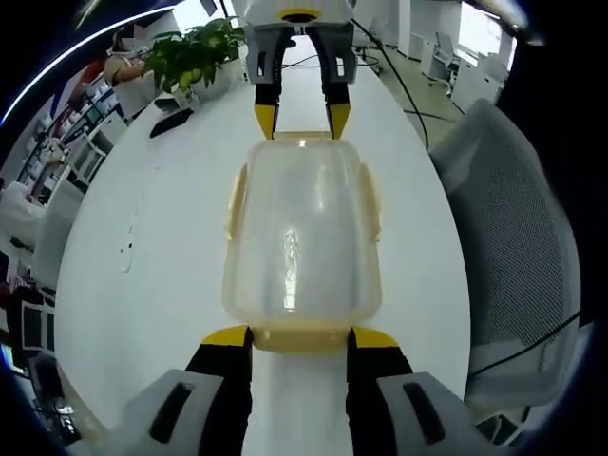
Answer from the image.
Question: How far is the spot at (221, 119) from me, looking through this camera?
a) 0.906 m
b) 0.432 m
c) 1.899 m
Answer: b

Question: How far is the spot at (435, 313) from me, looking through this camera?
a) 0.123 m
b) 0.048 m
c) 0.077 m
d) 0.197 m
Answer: d

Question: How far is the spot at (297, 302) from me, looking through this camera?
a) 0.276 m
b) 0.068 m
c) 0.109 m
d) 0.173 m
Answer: d

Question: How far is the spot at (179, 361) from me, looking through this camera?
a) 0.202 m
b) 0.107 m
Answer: a

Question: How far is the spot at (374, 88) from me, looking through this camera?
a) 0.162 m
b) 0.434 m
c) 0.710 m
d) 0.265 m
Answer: b

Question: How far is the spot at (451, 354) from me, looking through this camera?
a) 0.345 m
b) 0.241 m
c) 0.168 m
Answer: c

